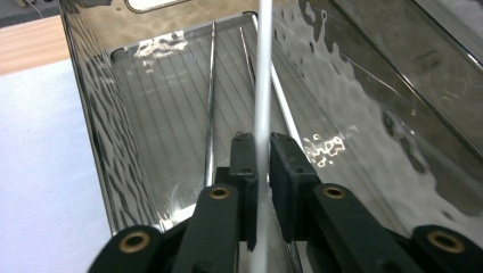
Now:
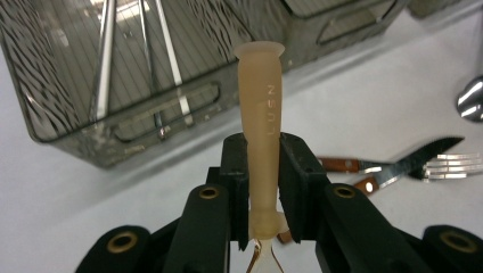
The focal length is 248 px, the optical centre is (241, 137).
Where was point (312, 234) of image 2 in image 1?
on the gripper
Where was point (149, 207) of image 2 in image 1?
out of view
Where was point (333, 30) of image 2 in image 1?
out of view
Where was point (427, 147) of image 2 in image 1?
out of view
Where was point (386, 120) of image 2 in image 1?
out of view
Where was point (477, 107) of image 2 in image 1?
out of view
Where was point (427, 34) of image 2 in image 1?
out of view
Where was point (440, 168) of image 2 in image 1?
out of view
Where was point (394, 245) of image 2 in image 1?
on the gripper
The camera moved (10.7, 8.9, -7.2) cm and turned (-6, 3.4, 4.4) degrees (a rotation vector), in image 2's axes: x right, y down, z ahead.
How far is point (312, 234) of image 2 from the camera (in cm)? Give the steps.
Same point in image 1: it moves with the camera, so can't triangulate
Depth by eye ≈ 7.7 cm
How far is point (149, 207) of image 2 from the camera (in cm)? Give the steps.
Same point in image 1: out of view, so can't triangulate
Depth by eye ≈ 20.3 cm
